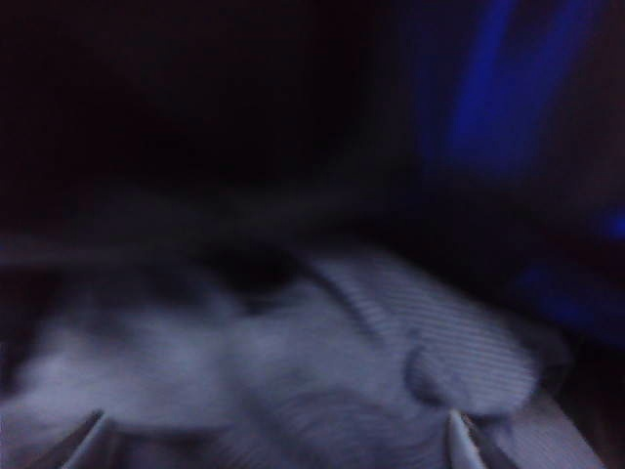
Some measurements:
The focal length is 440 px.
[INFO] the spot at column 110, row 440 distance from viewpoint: 9 centimeters
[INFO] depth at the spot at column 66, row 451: 8 centimeters
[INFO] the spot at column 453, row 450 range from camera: 9 centimeters
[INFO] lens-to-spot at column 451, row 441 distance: 9 centimeters
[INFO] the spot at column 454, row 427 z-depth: 9 centimeters
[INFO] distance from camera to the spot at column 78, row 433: 8 centimeters
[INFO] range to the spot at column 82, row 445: 8 centimeters
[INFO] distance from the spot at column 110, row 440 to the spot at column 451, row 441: 7 centimeters
